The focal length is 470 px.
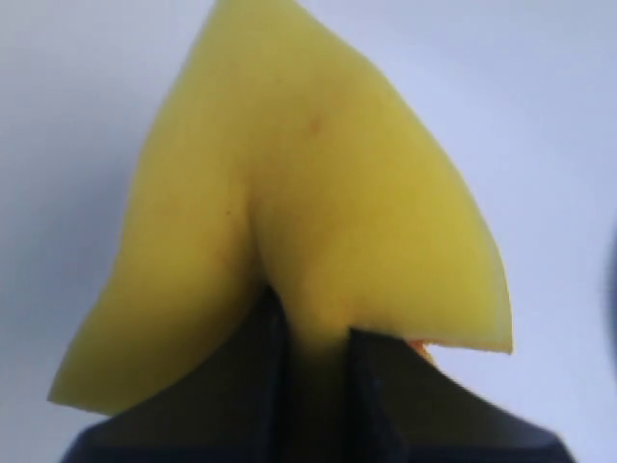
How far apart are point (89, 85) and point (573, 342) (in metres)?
0.326

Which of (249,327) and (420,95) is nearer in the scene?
(249,327)

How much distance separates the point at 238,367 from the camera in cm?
8.0

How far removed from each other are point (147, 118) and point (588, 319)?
288 mm

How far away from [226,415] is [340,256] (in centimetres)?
4.9

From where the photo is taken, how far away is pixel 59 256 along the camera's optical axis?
26.7cm

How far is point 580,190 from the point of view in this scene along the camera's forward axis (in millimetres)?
300

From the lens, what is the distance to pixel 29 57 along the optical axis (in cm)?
29.6

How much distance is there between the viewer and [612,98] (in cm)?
31.8

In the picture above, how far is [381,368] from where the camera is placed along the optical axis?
0.084 meters

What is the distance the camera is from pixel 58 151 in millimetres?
282

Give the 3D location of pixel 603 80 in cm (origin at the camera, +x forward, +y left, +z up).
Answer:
(32.1, -19.8, 8.8)

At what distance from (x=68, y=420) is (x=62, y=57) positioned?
21.2 centimetres

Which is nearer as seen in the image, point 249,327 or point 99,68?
point 249,327

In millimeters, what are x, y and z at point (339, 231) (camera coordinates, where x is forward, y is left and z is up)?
(107, -7, -4)

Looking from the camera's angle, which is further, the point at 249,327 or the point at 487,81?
the point at 487,81

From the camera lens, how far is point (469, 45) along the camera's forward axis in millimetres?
323

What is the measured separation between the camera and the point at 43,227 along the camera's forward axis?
27.1cm

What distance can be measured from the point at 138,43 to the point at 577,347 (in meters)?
0.323

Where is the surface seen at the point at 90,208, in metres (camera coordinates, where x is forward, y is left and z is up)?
(0.275, 0.125, 0.002)
